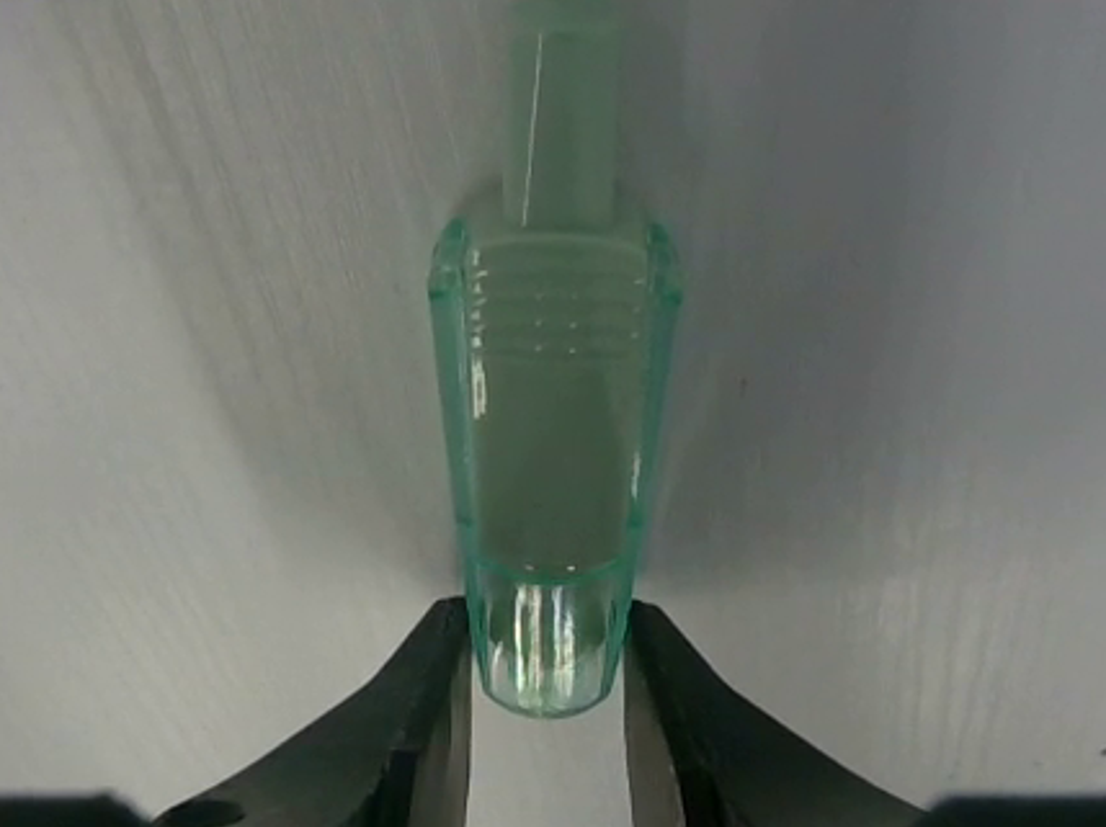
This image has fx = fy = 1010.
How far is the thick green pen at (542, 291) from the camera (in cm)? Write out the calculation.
Real size: about 2.7 cm
Edges: (430, 305), (674, 276)
Size in the image = sqrt((674 - 430)^2 + (305 - 276)^2) = 246 px
Depth = focal length * real size / size in the image = 1010 * 2.7 / 246 = 11.1 cm
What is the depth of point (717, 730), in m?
0.093
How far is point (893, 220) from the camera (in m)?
0.111
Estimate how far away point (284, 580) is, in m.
0.151
